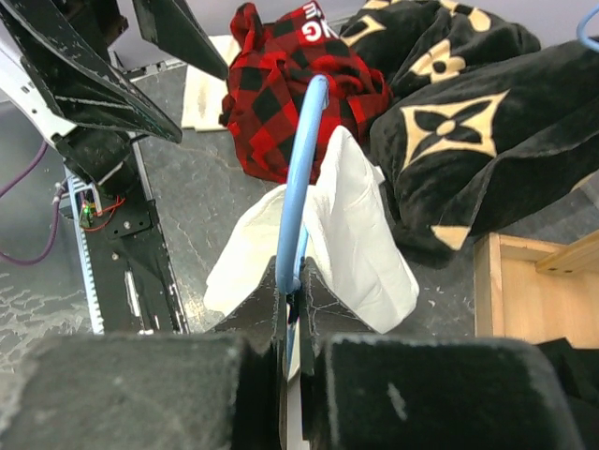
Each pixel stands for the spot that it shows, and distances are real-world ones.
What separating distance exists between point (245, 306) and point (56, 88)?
0.704 ft

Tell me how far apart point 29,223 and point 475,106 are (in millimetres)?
700

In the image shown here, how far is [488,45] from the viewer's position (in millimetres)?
612

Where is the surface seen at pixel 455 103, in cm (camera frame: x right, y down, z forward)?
(21.8, -17.1, 50.7)

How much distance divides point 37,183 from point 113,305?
0.266m

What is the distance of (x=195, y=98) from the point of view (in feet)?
2.230

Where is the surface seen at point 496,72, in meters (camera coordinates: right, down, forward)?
(0.279, -0.217, 0.511)

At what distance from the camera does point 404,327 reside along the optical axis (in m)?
0.535

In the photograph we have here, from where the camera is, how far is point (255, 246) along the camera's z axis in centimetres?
21.9

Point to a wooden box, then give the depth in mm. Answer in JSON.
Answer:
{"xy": [524, 281], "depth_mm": 561}

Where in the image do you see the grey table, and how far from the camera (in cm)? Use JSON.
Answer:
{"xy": [220, 192], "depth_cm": 61.4}

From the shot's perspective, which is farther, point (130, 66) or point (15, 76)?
point (130, 66)

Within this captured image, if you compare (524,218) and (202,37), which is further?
(524,218)

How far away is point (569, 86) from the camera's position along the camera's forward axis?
0.464 meters

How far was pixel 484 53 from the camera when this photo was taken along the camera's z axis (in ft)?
2.001

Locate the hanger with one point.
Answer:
(304,169)

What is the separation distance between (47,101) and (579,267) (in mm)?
655

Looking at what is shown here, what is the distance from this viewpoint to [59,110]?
0.235 m

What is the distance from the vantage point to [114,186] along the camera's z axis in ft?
1.849

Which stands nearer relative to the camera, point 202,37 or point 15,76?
point 202,37
